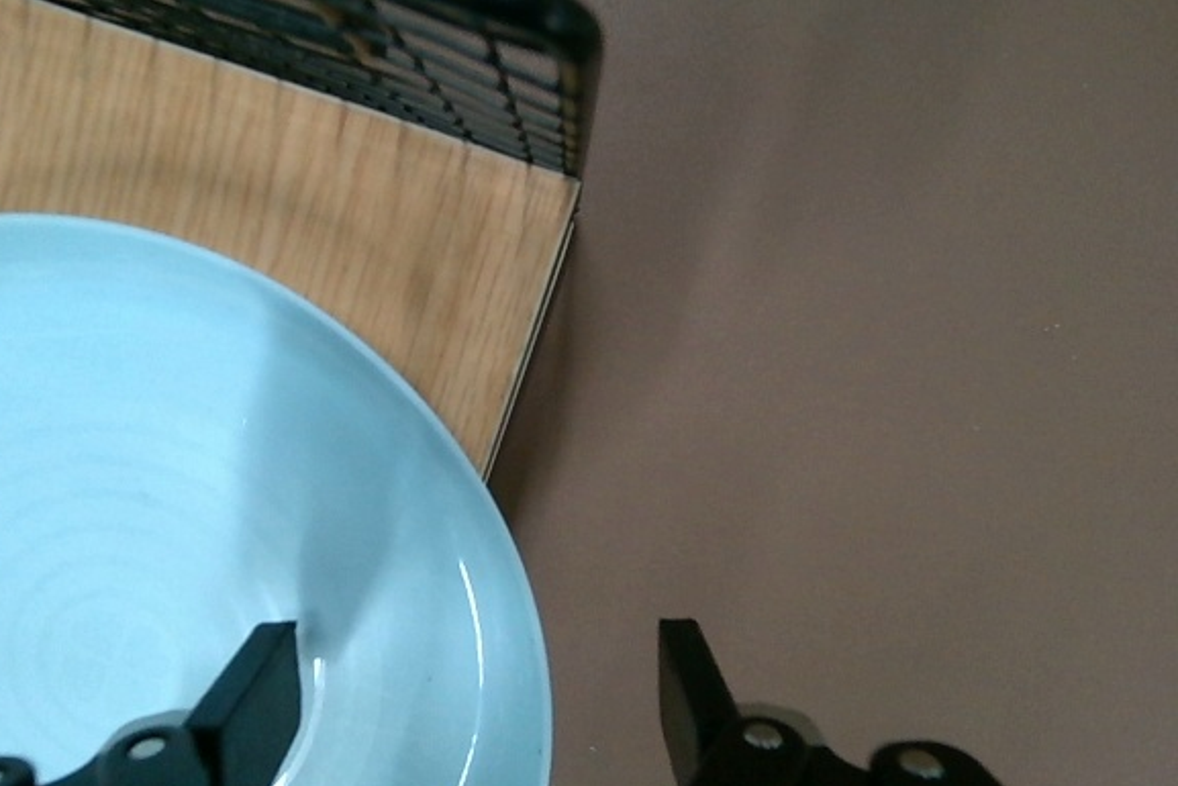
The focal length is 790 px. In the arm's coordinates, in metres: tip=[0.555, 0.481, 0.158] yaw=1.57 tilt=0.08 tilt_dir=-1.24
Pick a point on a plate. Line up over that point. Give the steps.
Plate: pixel (141, 458)
Going straight down, the gripper lands at: (477, 648)
Error right in the image ~ -0.065 m
Error up in the image ~ 0.042 m
Image right, in the arm's axes = (cos(yaw), sin(yaw)) = (cos(1.57), sin(1.57)) = (0.001, 1.000)
Image up, in the arm's axes = (-sin(yaw), cos(yaw)) = (-1.000, 0.001)
Move = error right * image right + error up * image up = -0.065 * (0.001, 1.000) + 0.042 * (-1.000, 0.001) = (-0.042, -0.065) m
New position = tip + move = (0.555, 0.481) + (-0.042, -0.065) = (0.513, 0.416) m
Distance to move = sqrt((-0.042)**2 + (-0.065)**2) = 0.077 m
Lined up to begin with (within 0.02 m)? 0.077 >= 0.02, so no
